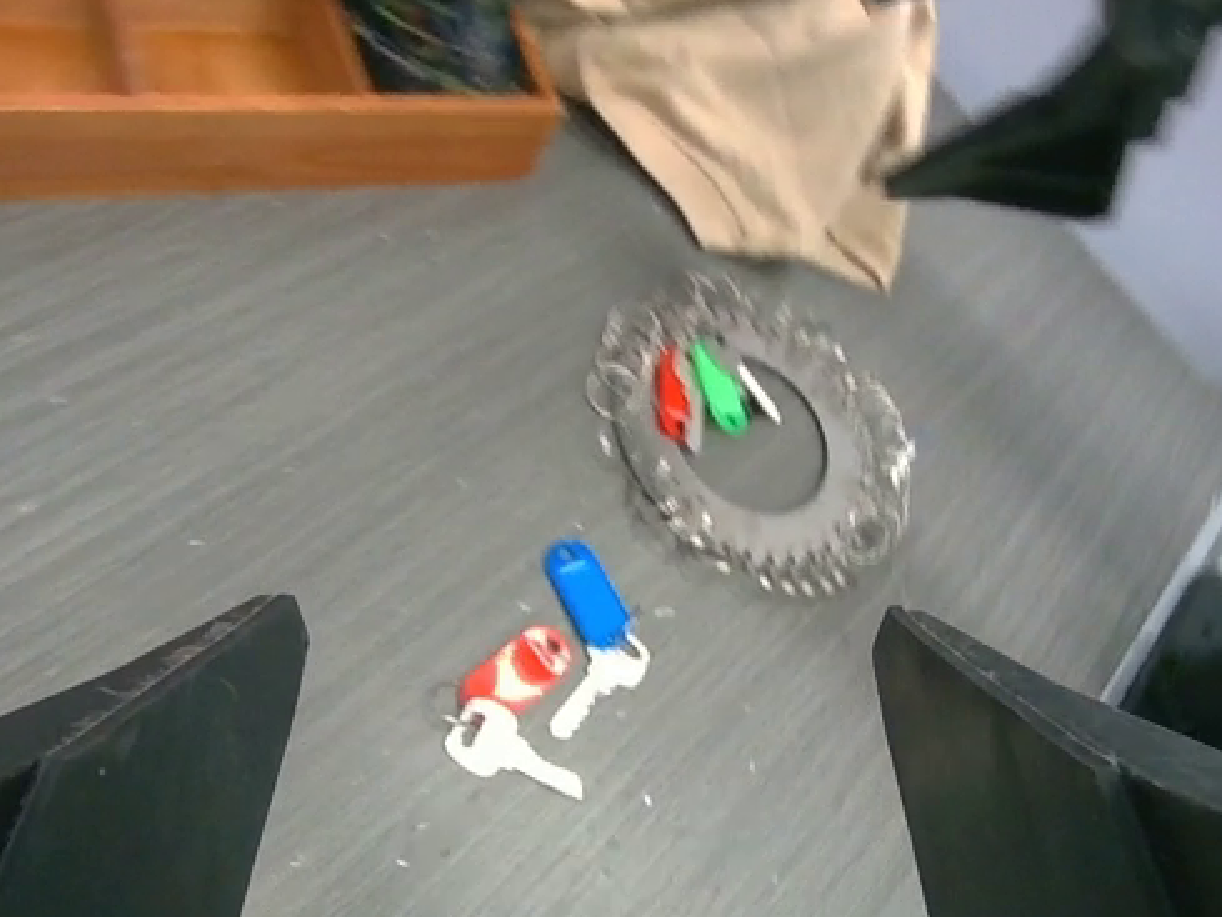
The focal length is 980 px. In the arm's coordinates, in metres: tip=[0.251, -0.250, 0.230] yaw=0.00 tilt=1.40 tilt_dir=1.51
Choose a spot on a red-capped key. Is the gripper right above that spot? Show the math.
Red-capped key: pixel (531, 665)
Going straight down, the gripper lands at: (338, 849)
Gap right in the image ~ 0.062 m
Gap up in the image ~ 0.071 m
Image right, in the arm's axes = (cos(yaw), sin(yaw)) = (cos(0.00), sin(0.00)) = (1.000, 0.000)
Image up, in the arm's axes = (-sin(yaw), cos(yaw)) = (0.000, 1.000)
Move = gap right * image right + gap up * image up = 0.062 * (1.000, 0.000) + 0.071 * (0.000, 1.000) = (0.062, 0.071) m
Goal = tip + move = (0.251, -0.250) + (0.062, 0.071) = (0.313, -0.179) m
Distance to move = sqrt(0.062**2 + 0.071**2) = 0.094 m
Lined up (within 0.02 m)? 0.094 >= 0.02, so no
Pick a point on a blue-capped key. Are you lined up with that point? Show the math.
Blue-capped key: pixel (596, 610)
Going straight down, the gripper lands at: (338, 849)
Gap right in the image ~ 0.087 m
Gap up in the image ~ 0.097 m
Image right, in the arm's axes = (cos(yaw), sin(yaw)) = (cos(0.00), sin(0.00)) = (1.000, 0.000)
Image up, in the arm's axes = (-sin(yaw), cos(yaw)) = (0.000, 1.000)
Move = gap right * image right + gap up * image up = 0.087 * (1.000, 0.000) + 0.097 * (0.000, 1.000) = (0.087, 0.097) m
Goal = tip + move = (0.251, -0.250) + (0.087, 0.097) = (0.338, -0.153) m
Distance to move = sqrt(0.087**2 + 0.097**2) = 0.130 m
Lined up (within 0.02 m)? 0.130 >= 0.02, so no
